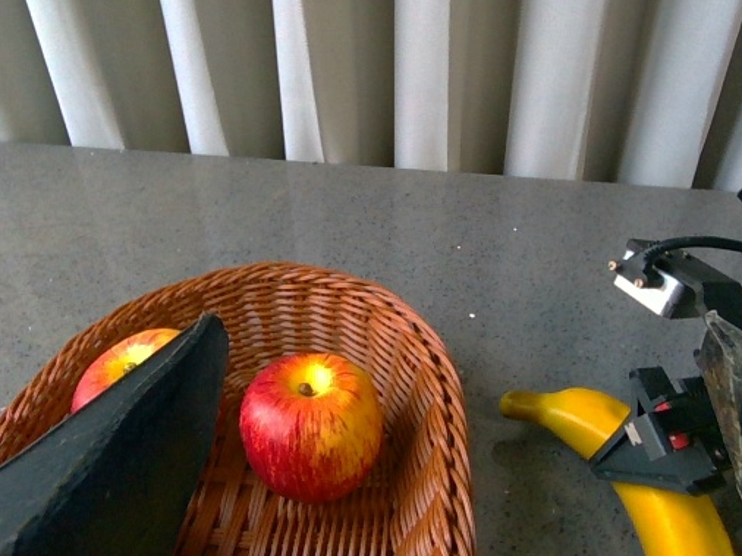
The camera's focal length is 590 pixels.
Q: To spot the banana near the end of an edge-to-edge sweep of the photo, should the sweep begin at the left or right edge?
A: Left
Q: A person facing toward the camera: which side of the banana is the apple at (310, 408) on for them, right or left?
A: Right
